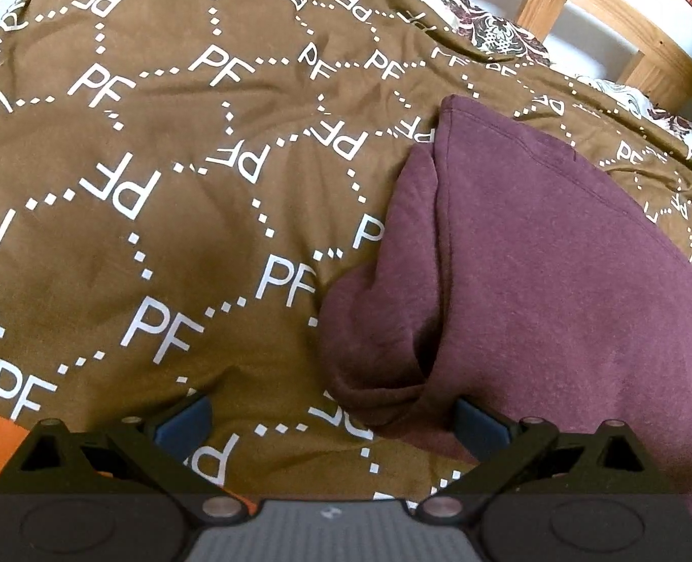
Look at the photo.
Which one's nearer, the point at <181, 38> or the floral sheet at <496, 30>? The point at <181, 38>, it seems.
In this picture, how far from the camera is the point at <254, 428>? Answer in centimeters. Around 14.9 cm.
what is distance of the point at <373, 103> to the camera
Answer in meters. Looks like 0.263 m.
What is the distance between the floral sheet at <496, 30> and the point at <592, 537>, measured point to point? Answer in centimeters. Approximately 48.4 cm.
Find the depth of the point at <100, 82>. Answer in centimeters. The camera is 15.5 cm from the point at <100, 82>.
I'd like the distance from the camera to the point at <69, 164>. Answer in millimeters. Looks like 130 mm.
